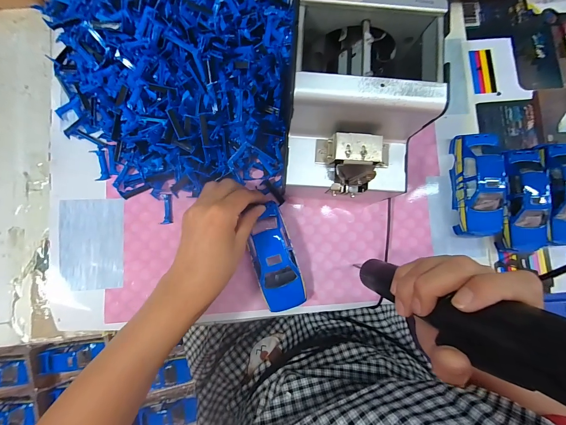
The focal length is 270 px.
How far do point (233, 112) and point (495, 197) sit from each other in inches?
13.12

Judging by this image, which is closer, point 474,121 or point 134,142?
point 134,142

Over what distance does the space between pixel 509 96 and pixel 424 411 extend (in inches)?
15.55

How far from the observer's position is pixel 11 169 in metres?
0.33

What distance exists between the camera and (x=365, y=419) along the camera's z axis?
0.25m

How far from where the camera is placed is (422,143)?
36.2 centimetres

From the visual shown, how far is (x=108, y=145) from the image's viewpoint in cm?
33.9

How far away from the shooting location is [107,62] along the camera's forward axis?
312 millimetres

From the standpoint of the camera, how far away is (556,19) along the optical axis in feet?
1.23

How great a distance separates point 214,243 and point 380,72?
0.825 ft

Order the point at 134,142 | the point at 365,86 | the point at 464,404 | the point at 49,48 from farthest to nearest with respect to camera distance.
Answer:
the point at 49,48
the point at 134,142
the point at 464,404
the point at 365,86

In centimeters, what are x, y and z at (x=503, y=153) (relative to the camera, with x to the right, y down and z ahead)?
(27.3, -7.2, 33.6)

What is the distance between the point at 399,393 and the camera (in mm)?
265

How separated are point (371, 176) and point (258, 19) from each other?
24.1 centimetres

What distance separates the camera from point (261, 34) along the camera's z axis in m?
0.34

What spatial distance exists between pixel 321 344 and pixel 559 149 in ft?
1.36

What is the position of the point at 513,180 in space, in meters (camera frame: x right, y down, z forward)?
(0.274, -0.038, 0.323)

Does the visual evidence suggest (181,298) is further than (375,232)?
No

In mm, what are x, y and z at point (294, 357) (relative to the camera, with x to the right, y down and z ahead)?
(18, 224, 420)

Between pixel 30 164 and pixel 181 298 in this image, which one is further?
pixel 30 164

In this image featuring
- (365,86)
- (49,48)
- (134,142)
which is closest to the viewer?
(365,86)

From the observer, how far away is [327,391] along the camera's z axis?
32.6 cm

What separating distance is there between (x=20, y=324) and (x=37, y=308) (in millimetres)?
26
